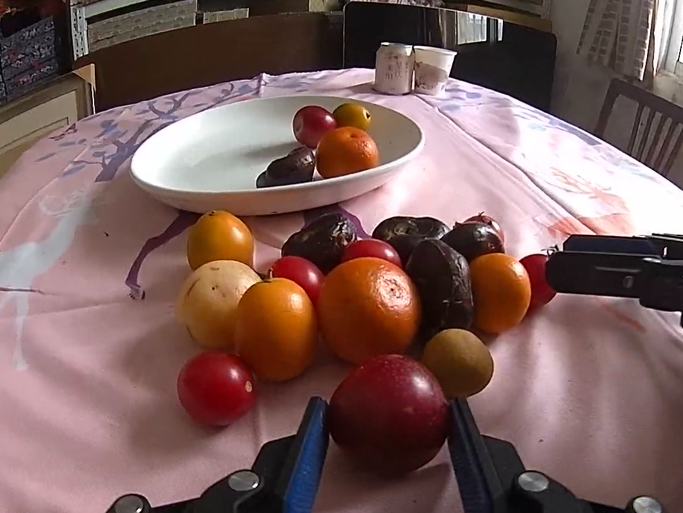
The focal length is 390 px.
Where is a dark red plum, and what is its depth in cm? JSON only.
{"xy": [390, 412], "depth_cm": 10.3}
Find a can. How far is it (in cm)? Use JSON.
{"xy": [394, 67], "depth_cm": 55.1}
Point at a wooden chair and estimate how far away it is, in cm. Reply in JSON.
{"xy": [658, 143], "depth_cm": 75.6}
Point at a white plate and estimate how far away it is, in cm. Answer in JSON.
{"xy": [203, 162], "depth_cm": 31.3}
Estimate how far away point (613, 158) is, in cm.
43.1
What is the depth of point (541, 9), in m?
1.28
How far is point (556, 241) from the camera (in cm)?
25.8
